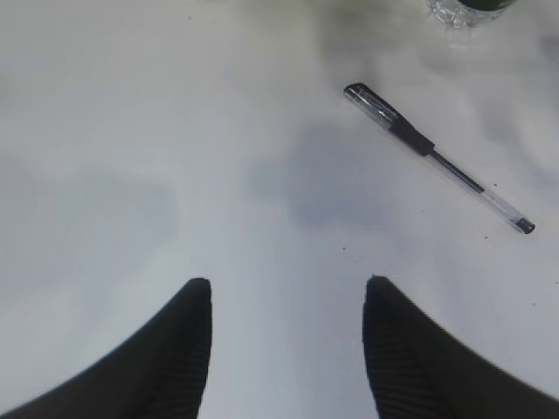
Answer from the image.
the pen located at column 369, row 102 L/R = right
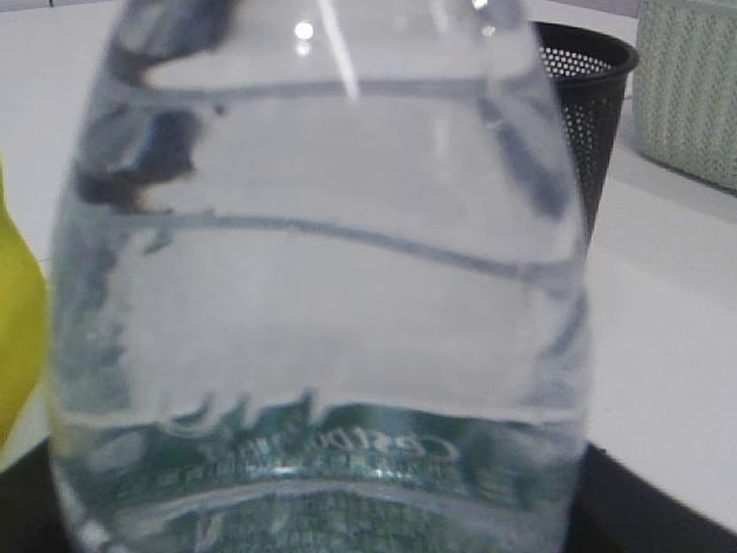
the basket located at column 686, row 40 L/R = right
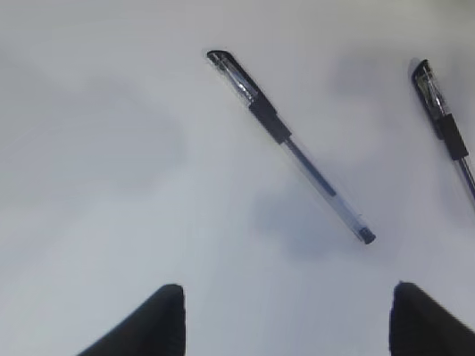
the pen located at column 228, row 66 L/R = left
